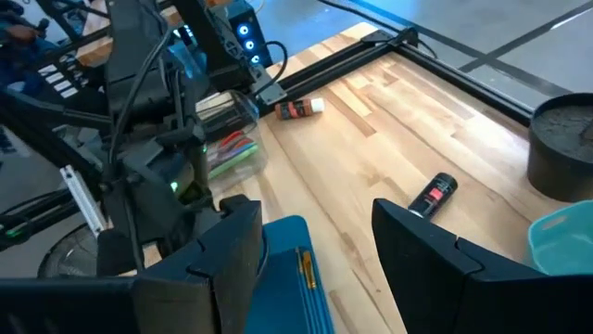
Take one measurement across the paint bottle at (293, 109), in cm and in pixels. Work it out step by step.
True size ~ 10.4 cm
Edges: (275, 112), (323, 105)
Size in the image = sqrt((323 - 275)**2 + (112 - 105)**2) = 49 px
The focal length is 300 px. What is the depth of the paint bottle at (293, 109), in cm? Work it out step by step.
Depth = focal length * true size / size in the image = 300 * 10.4 / 49 = 63.7 cm
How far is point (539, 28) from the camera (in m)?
1.928
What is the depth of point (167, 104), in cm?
27.9
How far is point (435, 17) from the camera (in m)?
2.362
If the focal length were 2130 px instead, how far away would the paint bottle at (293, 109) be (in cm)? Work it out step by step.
Depth = focal length * true size / size in the image = 2130 * 10.4 / 49 = 452.1 cm
